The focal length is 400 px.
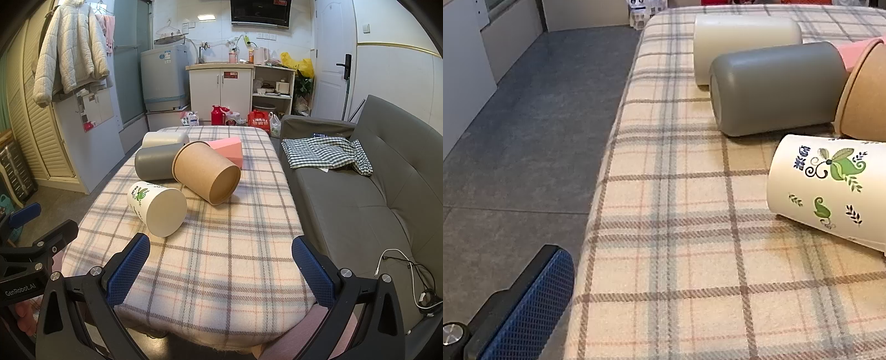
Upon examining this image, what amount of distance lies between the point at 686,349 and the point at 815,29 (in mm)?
450

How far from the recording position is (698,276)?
0.236 metres

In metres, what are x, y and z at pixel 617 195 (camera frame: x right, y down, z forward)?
(-0.035, 0.012, 0.293)

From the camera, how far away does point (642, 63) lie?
1.456ft

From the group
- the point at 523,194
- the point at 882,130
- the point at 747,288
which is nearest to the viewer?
the point at 747,288

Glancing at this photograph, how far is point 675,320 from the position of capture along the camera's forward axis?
0.216 m

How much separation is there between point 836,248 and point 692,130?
0.529 feet

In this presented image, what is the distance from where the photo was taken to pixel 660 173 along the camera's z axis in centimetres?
30.6

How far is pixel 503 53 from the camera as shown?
163.0 cm

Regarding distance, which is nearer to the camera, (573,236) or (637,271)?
(637,271)

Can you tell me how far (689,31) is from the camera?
503mm

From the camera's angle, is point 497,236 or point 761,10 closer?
point 761,10

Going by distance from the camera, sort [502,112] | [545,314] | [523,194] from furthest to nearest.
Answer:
[502,112] → [523,194] → [545,314]

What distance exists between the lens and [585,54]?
5.598 feet

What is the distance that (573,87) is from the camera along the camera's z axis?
1489mm

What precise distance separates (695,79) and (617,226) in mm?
176

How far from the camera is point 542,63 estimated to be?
169.2cm

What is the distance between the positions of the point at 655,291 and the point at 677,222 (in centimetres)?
5.4

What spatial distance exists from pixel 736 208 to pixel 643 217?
0.064 meters

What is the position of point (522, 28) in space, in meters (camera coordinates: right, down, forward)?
(-0.722, -0.710, 1.769)

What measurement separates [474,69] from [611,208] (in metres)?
1.375

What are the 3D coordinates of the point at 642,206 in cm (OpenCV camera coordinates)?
(-1.6, 1.9, 28.4)

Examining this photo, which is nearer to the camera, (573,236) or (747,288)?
(747,288)
